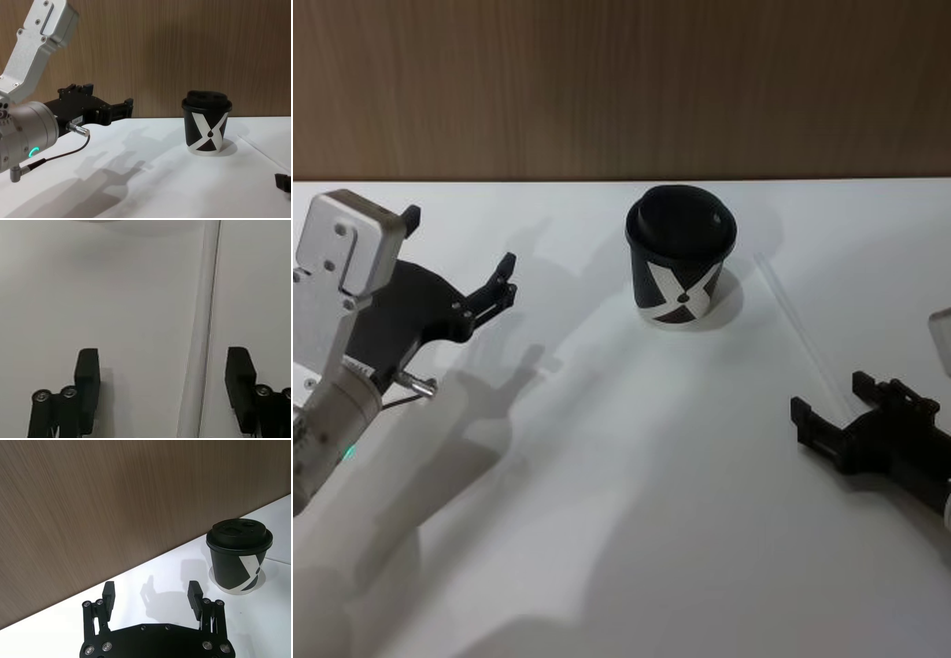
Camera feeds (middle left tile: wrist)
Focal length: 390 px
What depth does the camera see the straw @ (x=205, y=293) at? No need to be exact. About 21 cm
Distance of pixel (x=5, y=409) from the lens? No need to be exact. About 18 cm
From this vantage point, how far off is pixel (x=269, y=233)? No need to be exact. About 24 cm
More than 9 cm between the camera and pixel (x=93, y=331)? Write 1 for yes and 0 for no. 1
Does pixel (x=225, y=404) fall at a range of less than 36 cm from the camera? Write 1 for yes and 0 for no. 1
